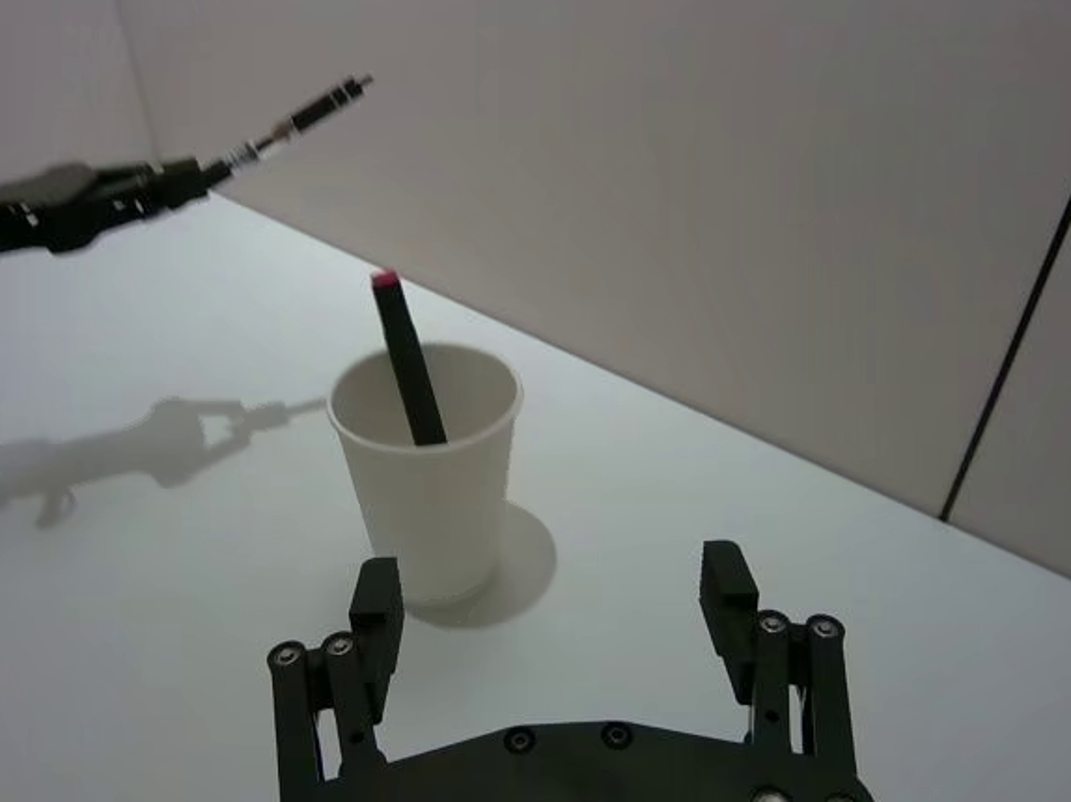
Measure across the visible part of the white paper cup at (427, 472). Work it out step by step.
Actual span ≈ 7.5 cm
Opposite edges: (357, 496), (510, 445)
Span in the image = √((510 - 357)² + (496 - 445)²) = 161 px
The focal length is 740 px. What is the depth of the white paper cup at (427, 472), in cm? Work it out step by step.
Distance = focal length · actual span / span in the image = 740 · 7.5 / 161 = 34.5 cm
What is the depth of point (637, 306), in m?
0.53
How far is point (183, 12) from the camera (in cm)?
79.5
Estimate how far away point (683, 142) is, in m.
0.45
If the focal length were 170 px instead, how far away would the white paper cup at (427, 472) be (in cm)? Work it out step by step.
Distance = focal length · actual span / span in the image = 170 · 7.5 / 161 = 7.9 cm
